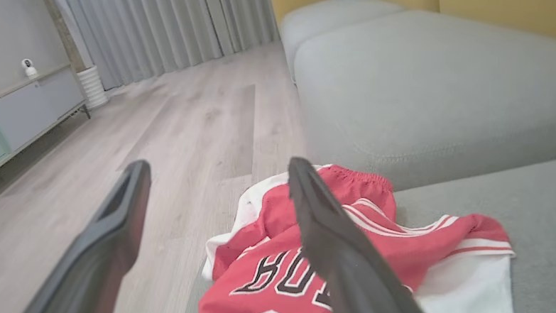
Q: Tell me the distance from the viewpoint to the spot at (415, 182). Report lengths in m.
A: 0.61 meters.
Q: Tell me the distance from the viewpoint to the spot at (187, 94). Report lengths in m.
A: 2.68 meters.
Q: Tell me the distance from the viewpoint to the spot at (65, 116). Report lengths in m.
A: 2.45 meters.
Q: Tell me the distance from the viewpoint to the spot at (528, 81). Report lengths in m.
A: 0.68 meters.
Q: Tell me the distance from the viewpoint to the spot at (158, 101). Report lengths in m.
A: 2.67 meters.
Q: Tell me the distance from the viewpoint to the spot at (42, 84). Report lengths in m.
A: 2.23 meters.
